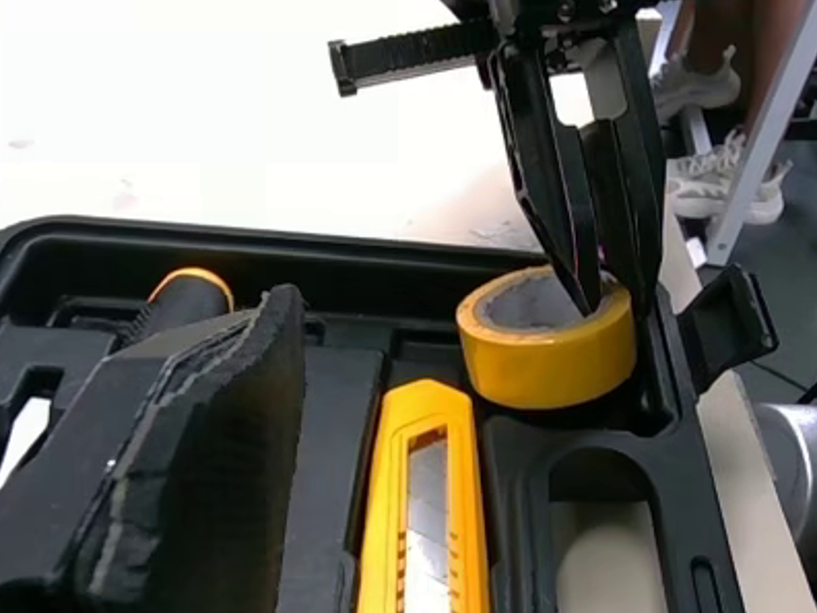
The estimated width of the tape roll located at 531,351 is 45 mm.
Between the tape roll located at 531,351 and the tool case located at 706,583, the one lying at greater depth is the tape roll.
